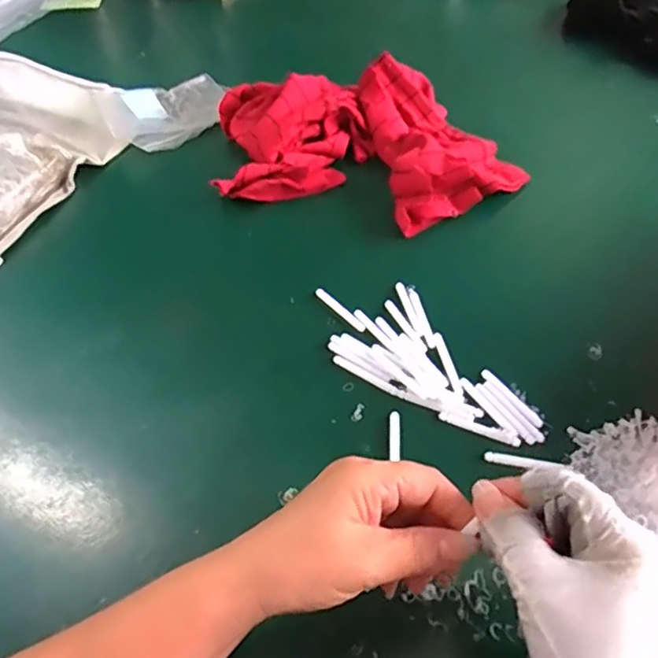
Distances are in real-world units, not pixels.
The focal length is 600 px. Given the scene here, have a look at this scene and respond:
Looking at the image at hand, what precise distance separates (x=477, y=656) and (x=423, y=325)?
0.800 ft

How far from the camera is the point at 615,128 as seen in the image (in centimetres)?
69.0

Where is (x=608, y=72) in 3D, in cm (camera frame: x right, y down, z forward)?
(34.5, -31.8, 74.8)

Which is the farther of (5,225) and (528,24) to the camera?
(528,24)

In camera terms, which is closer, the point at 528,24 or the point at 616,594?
the point at 616,594

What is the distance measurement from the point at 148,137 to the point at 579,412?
1.740ft

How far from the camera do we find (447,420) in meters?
0.447

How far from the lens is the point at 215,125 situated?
69.2cm

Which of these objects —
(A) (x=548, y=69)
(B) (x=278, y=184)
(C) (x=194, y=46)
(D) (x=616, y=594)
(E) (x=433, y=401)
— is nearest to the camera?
(D) (x=616, y=594)

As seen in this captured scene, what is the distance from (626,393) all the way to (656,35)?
1.617 feet

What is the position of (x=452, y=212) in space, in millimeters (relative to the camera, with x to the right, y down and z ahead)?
(118, -111, 577)

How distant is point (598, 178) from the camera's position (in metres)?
0.652

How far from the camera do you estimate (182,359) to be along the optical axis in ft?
1.619

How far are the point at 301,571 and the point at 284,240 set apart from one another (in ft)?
1.151

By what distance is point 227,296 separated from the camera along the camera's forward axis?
1.746 ft

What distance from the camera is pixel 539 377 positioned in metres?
0.464

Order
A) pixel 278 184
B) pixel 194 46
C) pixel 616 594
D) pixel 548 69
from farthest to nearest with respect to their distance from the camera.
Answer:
pixel 194 46 → pixel 548 69 → pixel 278 184 → pixel 616 594

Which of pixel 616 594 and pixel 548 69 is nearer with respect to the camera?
pixel 616 594

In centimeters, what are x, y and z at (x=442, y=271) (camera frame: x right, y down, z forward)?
(10.3, -5.2, 54.8)

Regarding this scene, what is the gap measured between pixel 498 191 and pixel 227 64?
1.853ft

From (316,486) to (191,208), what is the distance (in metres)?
0.368

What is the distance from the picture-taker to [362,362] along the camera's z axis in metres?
0.482

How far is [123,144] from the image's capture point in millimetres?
675
